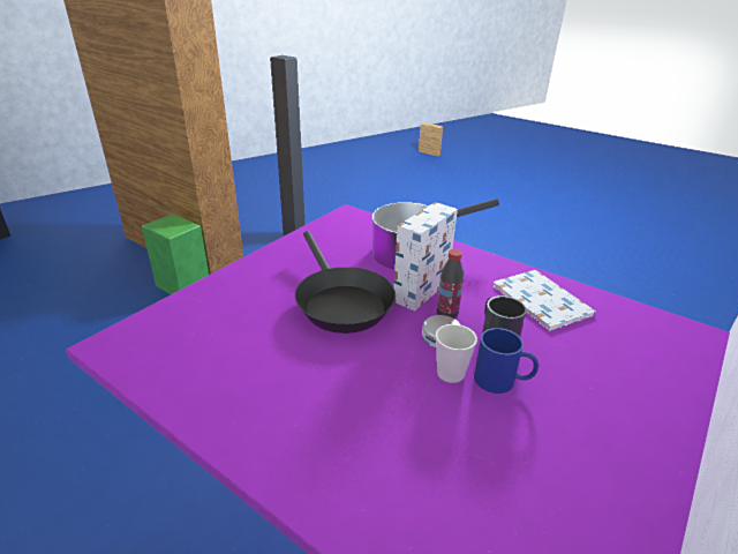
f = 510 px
1. Judging by depth only, is the box @ x=422, y=254 nearer to the viewer than the mug @ x=501, y=366? Answer yes or no.
No
2. How far off is the book @ x=544, y=299 from whoever took this picture in mm?
1259
3. What is the true 3D distance from the cup @ x=453, y=358 to the box @ x=422, y=254 in mm?
275
